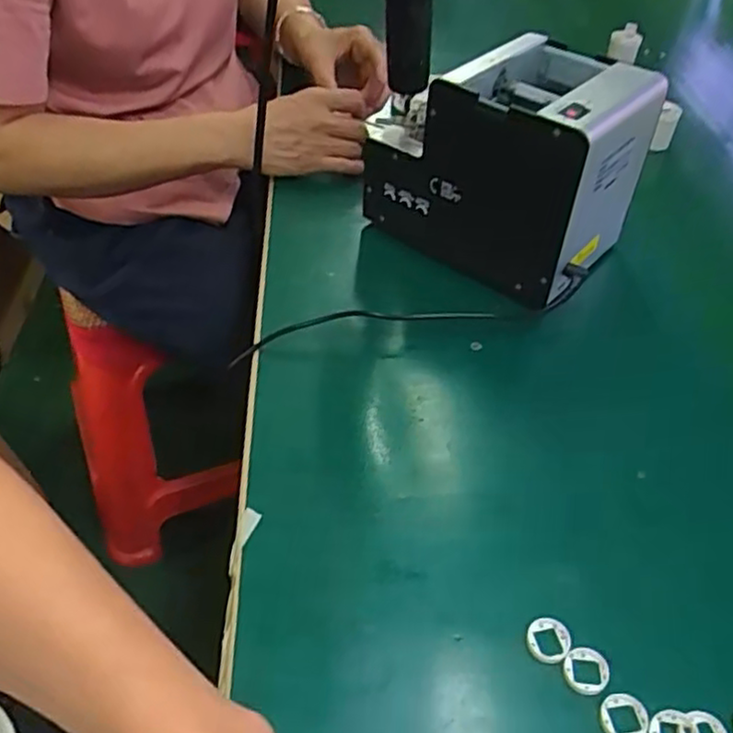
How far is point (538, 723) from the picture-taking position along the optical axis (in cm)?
34.0

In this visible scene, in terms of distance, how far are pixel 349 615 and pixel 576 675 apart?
0.118 metres

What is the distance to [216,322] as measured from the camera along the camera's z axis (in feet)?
2.623

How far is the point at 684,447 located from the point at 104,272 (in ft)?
1.992

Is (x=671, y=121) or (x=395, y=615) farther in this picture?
(x=671, y=121)

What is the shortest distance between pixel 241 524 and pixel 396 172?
31.3cm

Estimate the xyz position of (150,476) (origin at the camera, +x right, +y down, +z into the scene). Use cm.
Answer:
(-31.1, 15.8, 103.5)

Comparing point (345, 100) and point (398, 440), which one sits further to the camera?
point (345, 100)

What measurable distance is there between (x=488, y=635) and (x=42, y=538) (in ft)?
0.736

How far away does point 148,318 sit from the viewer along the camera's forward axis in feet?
2.692

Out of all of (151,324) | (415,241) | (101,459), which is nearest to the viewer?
(415,241)

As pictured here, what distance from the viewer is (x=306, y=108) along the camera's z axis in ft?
2.117

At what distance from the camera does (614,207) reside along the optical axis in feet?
1.839

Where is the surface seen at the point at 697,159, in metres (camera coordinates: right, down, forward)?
(0.373, -0.233, 0.812)

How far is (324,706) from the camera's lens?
0.350m

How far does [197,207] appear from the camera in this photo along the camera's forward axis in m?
0.815

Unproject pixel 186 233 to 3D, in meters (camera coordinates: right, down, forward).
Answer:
(-0.194, -0.144, 0.777)

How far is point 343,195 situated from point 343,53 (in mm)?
173

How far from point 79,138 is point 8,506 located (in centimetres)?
41.6

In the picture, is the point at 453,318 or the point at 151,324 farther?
the point at 151,324

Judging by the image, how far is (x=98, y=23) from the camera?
65.7cm

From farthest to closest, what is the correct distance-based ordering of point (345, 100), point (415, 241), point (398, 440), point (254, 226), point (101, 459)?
point (101, 459)
point (254, 226)
point (345, 100)
point (415, 241)
point (398, 440)

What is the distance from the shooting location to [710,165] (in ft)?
2.671
